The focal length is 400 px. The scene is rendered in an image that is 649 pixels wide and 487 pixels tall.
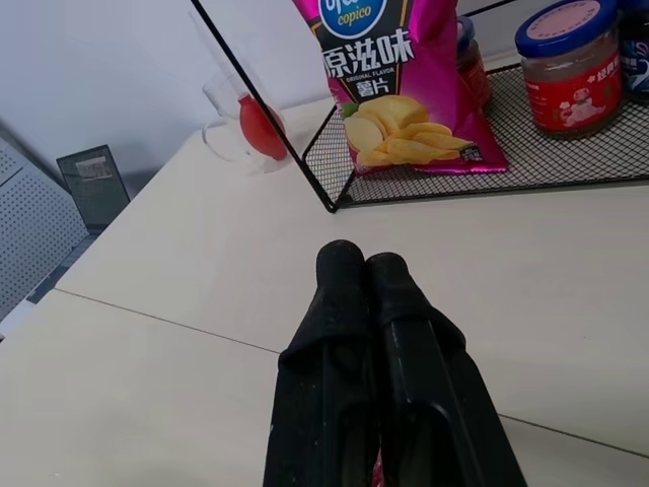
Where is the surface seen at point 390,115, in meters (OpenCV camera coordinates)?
(0.052, -0.095, 0.291)

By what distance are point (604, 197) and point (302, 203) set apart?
0.262m

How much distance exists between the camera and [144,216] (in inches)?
24.64

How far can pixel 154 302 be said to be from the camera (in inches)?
17.09

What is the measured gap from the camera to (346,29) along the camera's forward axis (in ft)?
0.877

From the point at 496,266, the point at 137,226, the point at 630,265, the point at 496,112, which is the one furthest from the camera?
the point at 137,226

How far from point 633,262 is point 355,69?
0.209 metres

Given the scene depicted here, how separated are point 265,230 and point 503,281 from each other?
0.248m

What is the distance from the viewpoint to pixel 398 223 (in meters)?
0.327

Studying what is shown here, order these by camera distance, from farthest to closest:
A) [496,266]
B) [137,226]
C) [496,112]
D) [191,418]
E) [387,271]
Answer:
[137,226]
[496,112]
[191,418]
[496,266]
[387,271]

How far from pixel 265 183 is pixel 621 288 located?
38.0 centimetres

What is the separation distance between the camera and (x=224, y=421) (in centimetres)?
27.9

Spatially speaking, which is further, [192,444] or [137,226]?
[137,226]

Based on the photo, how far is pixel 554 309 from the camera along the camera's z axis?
0.219 m

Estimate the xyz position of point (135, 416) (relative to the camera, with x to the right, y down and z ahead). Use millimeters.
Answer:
(-152, 141, 327)

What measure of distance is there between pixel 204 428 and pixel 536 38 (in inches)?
13.80

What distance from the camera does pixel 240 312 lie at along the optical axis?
13.81 inches

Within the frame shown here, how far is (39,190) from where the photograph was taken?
1322 millimetres

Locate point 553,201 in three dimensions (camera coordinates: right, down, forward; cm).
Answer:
(15.7, -3.0, 26.6)

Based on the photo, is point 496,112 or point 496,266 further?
point 496,112

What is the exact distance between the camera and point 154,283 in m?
0.463

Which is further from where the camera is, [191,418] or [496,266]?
[191,418]

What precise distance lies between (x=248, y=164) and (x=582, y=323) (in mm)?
451
